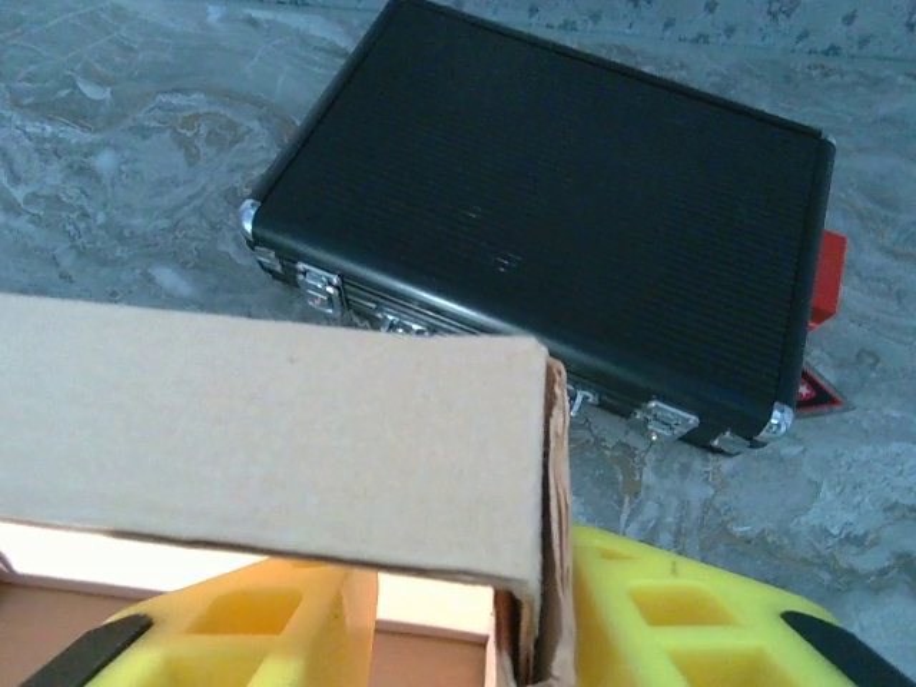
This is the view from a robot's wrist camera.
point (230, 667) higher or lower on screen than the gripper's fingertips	lower
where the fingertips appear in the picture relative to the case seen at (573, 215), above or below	below
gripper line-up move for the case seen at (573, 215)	60 millimeters right, 7 millimeters up
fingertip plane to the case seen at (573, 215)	230 millimeters
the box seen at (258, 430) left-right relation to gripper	left
